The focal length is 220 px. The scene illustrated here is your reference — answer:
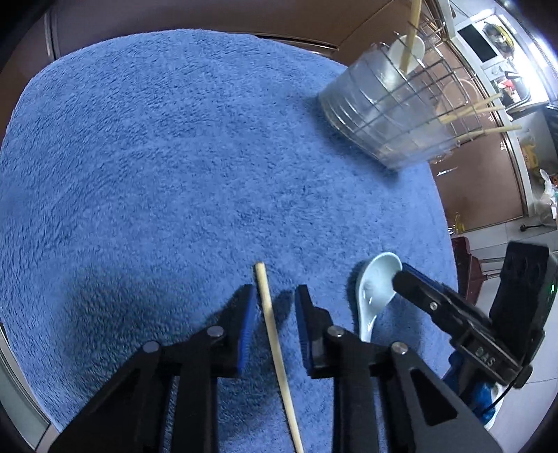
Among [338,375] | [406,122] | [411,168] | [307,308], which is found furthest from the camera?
[411,168]

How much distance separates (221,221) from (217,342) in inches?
2.83

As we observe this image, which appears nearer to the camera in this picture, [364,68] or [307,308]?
[307,308]

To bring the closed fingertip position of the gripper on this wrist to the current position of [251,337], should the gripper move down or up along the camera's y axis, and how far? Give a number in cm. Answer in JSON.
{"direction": "down", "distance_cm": 2.7}

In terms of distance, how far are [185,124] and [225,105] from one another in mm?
36

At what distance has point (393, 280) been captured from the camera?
0.14m

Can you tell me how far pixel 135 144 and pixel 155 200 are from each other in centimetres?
4.2

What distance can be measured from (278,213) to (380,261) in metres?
0.09

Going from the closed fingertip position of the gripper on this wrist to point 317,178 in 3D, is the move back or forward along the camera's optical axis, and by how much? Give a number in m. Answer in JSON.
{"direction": "forward", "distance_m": 0.034}

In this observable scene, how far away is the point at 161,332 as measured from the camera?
9.6 centimetres

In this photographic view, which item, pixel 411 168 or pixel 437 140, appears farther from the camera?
pixel 411 168

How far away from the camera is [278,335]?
12.6 cm

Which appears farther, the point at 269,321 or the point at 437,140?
the point at 437,140

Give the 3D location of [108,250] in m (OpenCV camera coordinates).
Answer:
(-0.091, 0.009, 0.090)

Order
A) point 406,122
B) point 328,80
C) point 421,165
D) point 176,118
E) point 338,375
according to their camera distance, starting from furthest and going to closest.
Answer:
point 421,165 → point 328,80 → point 406,122 → point 176,118 → point 338,375

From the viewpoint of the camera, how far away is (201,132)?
12.6cm

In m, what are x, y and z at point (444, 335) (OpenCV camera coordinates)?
(0.290, 0.173, 0.252)

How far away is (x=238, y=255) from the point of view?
0.410 ft

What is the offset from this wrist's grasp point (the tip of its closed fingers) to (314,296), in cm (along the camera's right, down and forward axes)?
(2.7, 0.9, 1.3)

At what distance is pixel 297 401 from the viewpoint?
121 mm

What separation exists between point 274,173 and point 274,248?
53 millimetres

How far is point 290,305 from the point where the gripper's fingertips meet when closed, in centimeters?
1.5

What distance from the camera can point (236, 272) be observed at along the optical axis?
0.401ft

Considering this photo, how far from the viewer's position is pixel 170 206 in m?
0.11

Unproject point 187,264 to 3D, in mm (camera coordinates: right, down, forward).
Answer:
(-49, 16, 110)

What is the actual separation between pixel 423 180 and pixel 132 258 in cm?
38.4

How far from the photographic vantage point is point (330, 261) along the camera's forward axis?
0.510 feet
